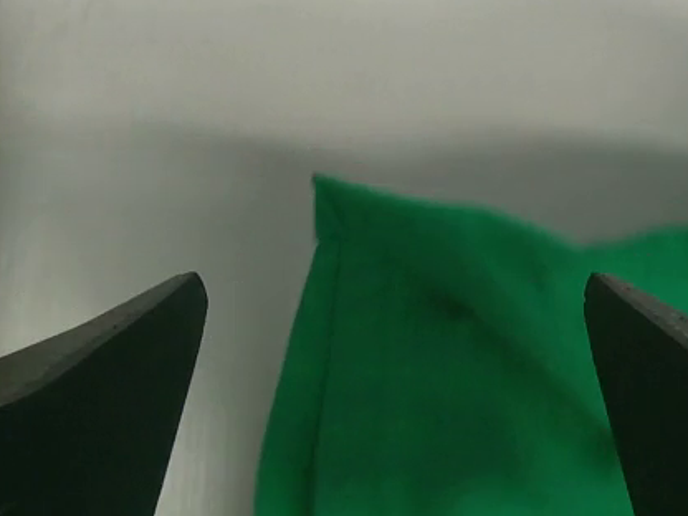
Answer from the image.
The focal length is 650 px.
nearest to cam (the spot at (616,318)|the spot at (225,149)) = spot at (616,318)
closer to camera (the spot at (17,376) vs the spot at (146,22)) = spot at (17,376)
d(the spot at (17,376), the spot at (473,205)) (cm) = 29
the spot at (435,141) range from camera (cm) = 35
the spot at (607,240) camera distance (cm) = 37
estimated depth of the spot at (473,205) (cm) = 35
the spot at (146,22) to the spot at (435,141) dist (cm) = 16
point-to-point distance the spot at (225,149)–the spot at (607,240) (cm) = 22
